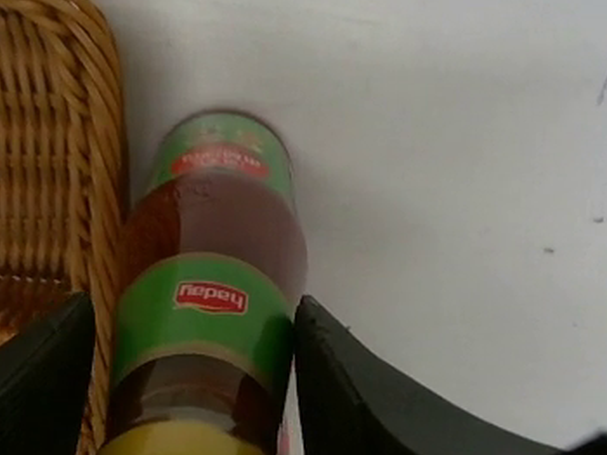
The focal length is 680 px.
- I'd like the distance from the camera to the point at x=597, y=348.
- 314 millimeters
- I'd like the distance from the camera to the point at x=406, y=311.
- 300 millimeters
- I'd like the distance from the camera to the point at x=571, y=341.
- 312 millimeters
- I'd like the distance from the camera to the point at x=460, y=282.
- 297 millimeters
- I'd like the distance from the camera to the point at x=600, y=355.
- 316 millimeters
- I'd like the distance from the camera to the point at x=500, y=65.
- 263 millimeters
